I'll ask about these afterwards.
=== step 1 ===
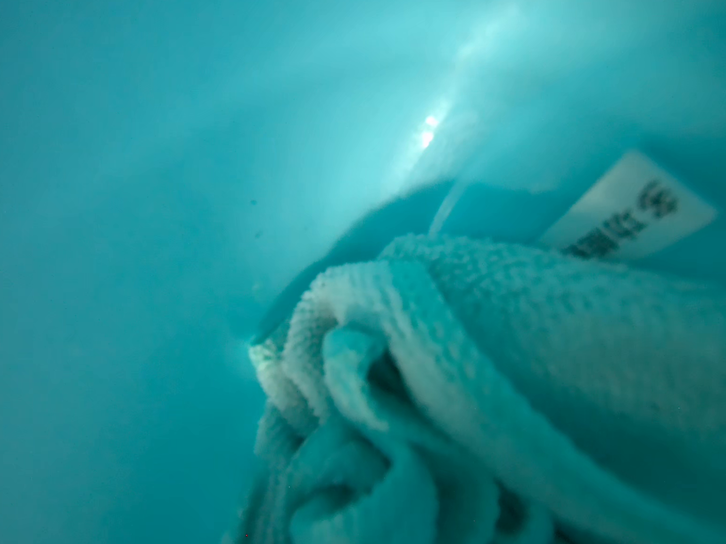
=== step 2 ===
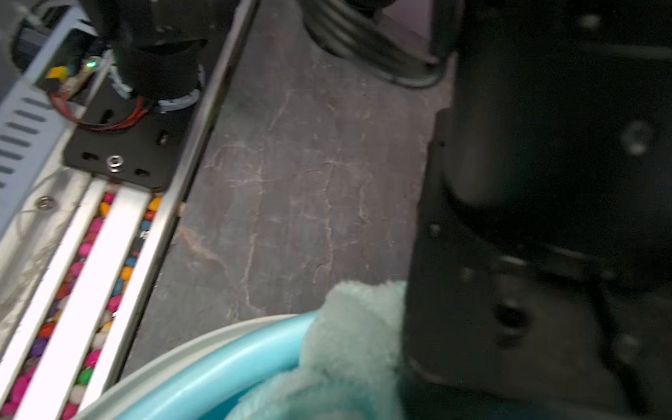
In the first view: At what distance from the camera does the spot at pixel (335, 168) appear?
6.1 centimetres
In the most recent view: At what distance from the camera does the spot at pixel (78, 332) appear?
23.6 centimetres
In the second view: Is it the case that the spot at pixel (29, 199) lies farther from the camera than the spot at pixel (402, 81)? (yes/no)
yes
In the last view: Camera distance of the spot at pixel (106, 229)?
26.8 centimetres
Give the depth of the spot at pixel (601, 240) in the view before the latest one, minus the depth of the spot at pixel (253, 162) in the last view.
-26.4 centimetres
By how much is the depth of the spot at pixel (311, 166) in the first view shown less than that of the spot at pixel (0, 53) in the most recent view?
23.0 centimetres
